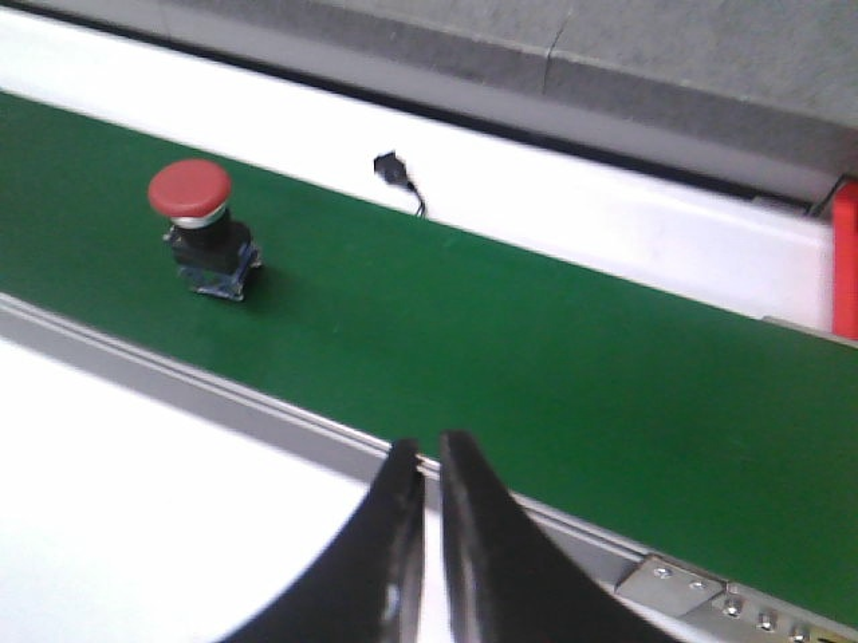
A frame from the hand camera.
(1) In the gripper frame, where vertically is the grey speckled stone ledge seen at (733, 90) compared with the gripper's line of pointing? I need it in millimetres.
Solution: up 50
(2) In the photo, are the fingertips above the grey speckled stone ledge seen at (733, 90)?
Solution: no
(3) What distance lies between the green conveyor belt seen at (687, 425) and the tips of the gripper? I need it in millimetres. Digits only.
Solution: 249
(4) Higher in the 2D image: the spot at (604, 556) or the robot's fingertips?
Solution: the robot's fingertips
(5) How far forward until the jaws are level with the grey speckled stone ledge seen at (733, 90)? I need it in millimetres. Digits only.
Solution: 374
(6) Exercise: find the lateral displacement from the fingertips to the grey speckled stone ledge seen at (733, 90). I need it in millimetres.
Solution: right 202
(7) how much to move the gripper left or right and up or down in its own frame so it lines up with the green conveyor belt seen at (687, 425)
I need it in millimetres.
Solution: right 125 and down 100
